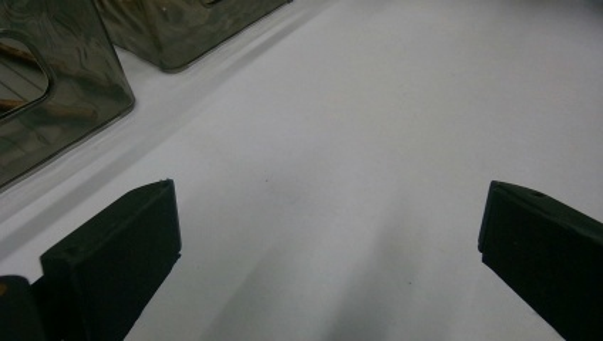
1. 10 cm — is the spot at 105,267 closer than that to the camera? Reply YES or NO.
YES.
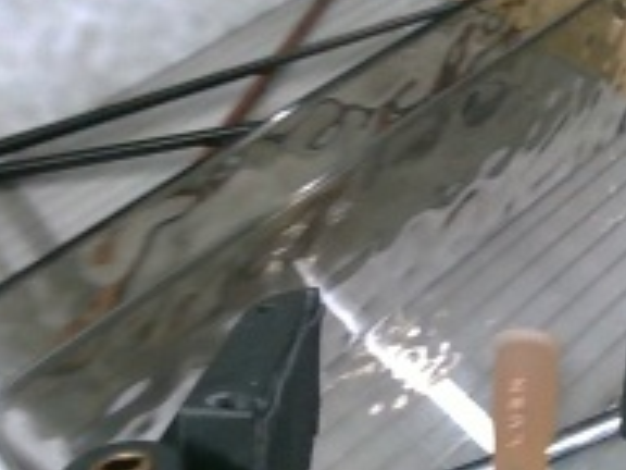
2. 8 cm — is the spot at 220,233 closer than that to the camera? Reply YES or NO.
NO.
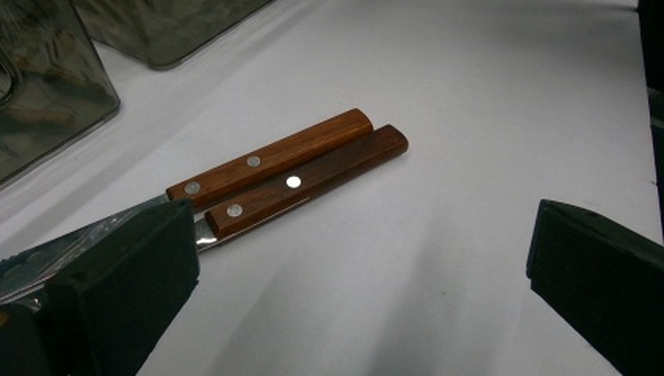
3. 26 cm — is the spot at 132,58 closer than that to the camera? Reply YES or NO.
YES.
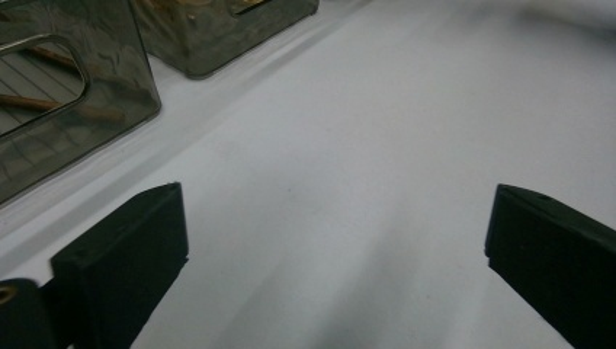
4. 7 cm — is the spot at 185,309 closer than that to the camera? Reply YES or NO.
NO.
